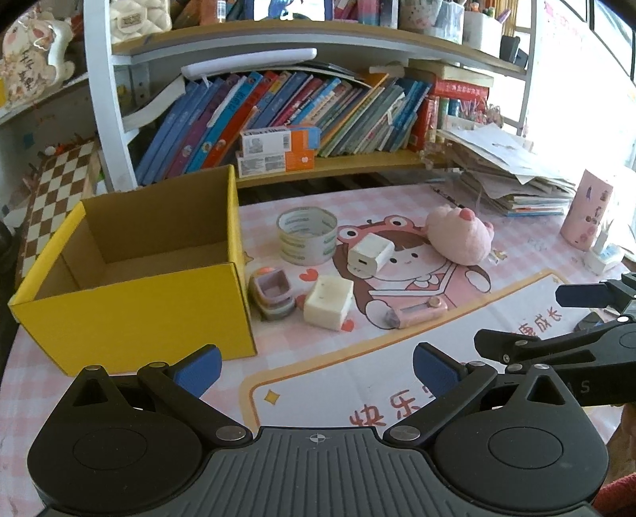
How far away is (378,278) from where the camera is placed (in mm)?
371

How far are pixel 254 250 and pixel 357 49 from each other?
1.927 ft

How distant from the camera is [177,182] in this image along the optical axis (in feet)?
1.15

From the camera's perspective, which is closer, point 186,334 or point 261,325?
point 186,334

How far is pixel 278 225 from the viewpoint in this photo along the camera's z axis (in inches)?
15.05

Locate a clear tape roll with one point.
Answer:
(307, 235)

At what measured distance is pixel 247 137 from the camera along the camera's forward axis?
464 mm

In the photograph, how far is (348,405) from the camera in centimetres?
24.4

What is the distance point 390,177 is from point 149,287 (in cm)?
64.5

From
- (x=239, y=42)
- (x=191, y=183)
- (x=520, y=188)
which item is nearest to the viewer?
(x=191, y=183)

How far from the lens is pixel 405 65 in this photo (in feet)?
2.04

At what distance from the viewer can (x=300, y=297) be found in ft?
1.12

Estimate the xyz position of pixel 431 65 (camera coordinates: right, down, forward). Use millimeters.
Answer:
(271, -502, 548)

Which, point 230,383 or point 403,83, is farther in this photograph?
point 403,83

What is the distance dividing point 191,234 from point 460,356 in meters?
0.39

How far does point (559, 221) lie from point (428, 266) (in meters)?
0.46

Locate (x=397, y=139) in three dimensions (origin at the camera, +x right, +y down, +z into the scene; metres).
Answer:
(0.183, -0.315, 0.629)

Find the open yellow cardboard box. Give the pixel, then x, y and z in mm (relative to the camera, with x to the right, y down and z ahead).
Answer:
(131, 314), at (-155, 34, 209)

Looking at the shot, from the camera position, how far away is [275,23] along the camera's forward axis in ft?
1.11
